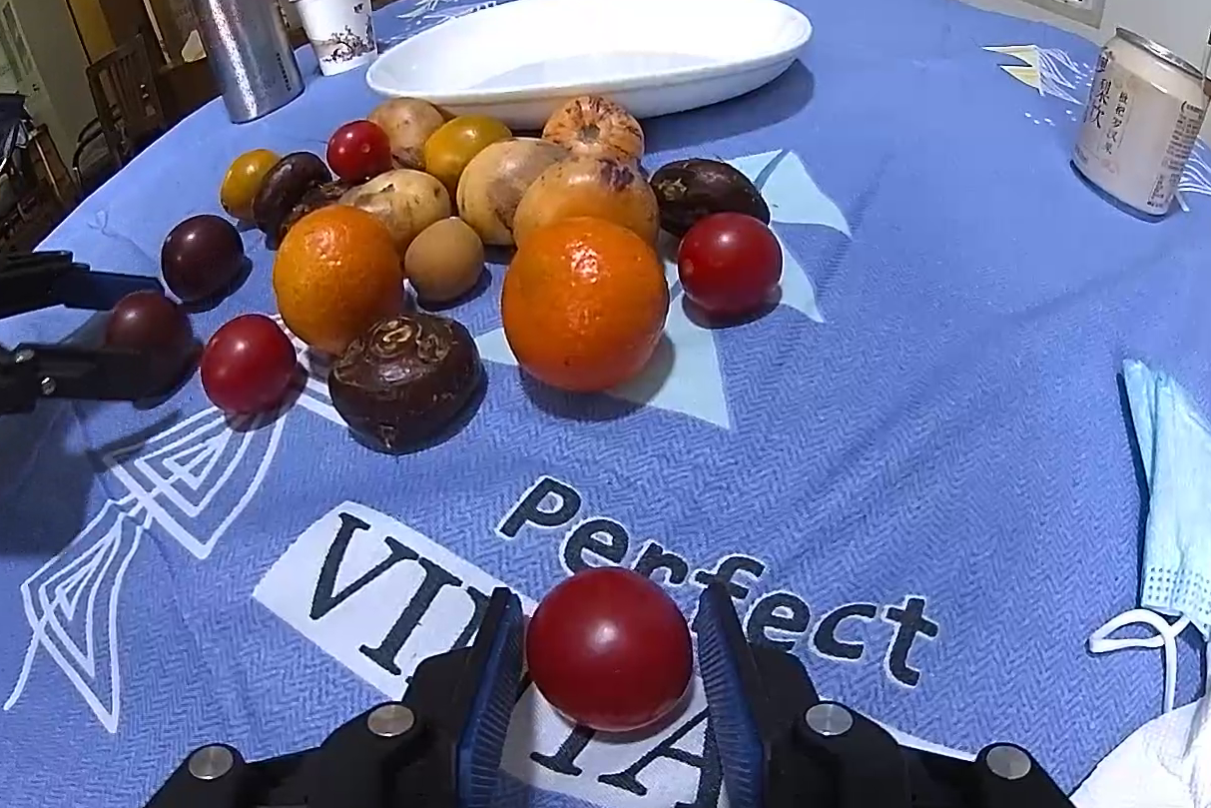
Operator: If a printed copy of the photo were rotated by 180 degrees twice, where would the blue patterned cloth at x=905, y=465 be, right or left?
[A] left [B] right
Robot: B
Operator: Should a centred tool travel away from or towards the right side of the frame to grab the blue patterned cloth at x=905, y=465?
[A] towards [B] away from
Robot: A
